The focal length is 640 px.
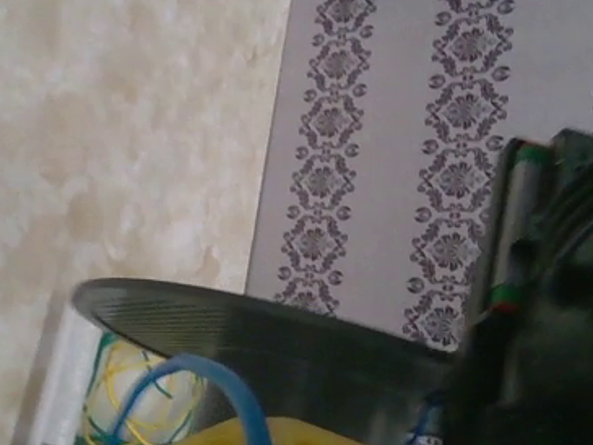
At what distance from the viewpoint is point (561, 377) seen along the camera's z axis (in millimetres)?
108

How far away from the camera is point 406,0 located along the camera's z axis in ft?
1.971

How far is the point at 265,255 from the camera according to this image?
0.629 m

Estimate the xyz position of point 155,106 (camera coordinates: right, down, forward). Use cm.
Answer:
(-11.9, -9.8, 53.0)

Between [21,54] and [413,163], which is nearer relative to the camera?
[21,54]

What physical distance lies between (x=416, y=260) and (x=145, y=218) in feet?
0.750

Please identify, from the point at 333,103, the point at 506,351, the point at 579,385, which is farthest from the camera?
the point at 333,103

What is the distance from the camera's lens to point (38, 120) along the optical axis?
1.447 feet

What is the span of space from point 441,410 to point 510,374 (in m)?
0.020

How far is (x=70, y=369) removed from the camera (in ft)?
1.392

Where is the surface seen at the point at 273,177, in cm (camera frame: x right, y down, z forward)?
(-2.4, -4.5, 64.5)

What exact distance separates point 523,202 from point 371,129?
459mm

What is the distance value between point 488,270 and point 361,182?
44.7cm

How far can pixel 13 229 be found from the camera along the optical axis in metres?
0.428

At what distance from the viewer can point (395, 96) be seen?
0.587 meters

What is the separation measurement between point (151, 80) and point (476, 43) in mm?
278

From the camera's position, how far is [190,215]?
1.859ft

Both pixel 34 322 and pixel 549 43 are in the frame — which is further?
pixel 549 43

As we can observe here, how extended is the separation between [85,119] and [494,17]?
0.350 m

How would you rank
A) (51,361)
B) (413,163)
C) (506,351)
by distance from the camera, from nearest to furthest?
(506,351) → (51,361) → (413,163)

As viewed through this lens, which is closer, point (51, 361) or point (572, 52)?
point (51, 361)

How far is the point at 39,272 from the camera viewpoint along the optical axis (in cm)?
44.5

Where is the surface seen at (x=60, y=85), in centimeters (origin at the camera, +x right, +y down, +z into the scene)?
(-17.2, -10.0, 45.5)
